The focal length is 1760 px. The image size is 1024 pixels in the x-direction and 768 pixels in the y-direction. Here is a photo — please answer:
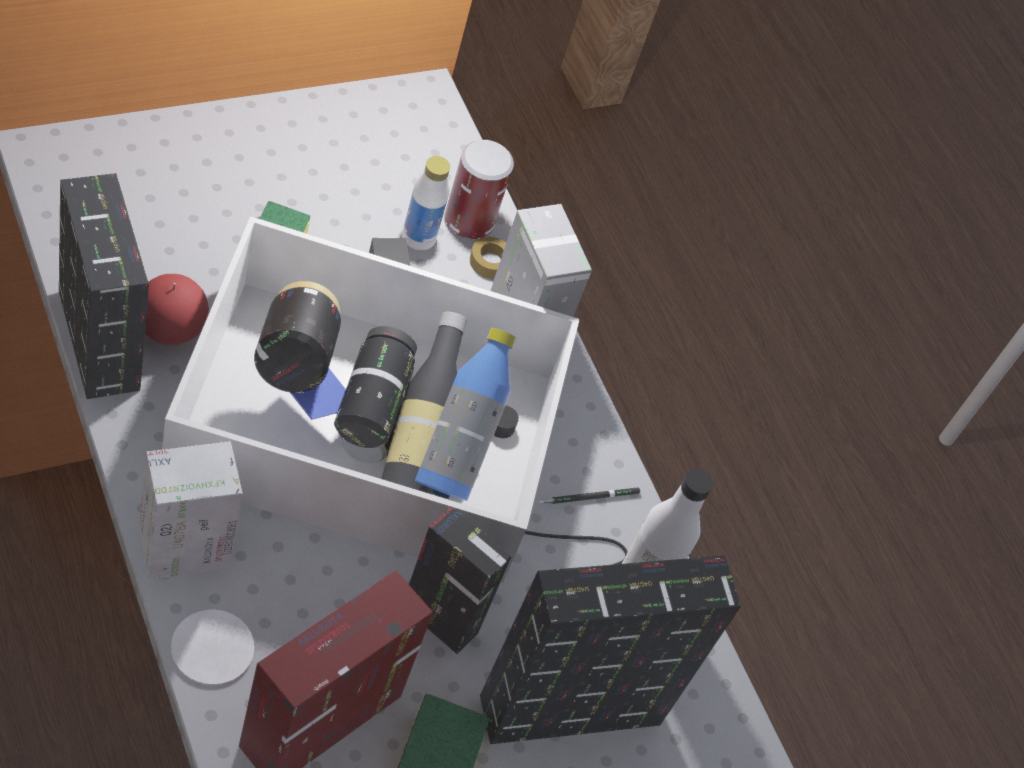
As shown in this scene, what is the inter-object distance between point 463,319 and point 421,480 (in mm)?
219

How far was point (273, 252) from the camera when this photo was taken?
2.076 metres

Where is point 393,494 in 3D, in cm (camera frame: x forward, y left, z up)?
(188.4, 12.7, -11.8)

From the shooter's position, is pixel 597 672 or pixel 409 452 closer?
pixel 597 672

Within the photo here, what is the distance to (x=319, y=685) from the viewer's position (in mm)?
1646

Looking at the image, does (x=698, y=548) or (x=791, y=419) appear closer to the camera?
(x=698, y=548)

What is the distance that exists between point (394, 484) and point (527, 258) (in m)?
0.352

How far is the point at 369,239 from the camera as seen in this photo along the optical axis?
7.283 feet

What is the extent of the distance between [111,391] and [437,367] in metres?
0.371

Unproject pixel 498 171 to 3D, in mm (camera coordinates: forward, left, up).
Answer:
(2166, 17, 261)

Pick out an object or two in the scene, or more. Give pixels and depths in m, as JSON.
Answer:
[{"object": "pen", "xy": [592, 495], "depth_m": 2.061}, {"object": "bottle", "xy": [427, 204], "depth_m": 2.157}]

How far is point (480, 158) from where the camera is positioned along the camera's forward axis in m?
2.172

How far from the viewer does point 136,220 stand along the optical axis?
2.158 metres

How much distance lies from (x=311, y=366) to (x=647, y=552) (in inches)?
16.31

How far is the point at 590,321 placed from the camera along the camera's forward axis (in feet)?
10.782

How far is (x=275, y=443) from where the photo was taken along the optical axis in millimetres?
2014

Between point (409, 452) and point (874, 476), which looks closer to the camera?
point (409, 452)

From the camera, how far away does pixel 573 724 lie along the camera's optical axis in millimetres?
1862
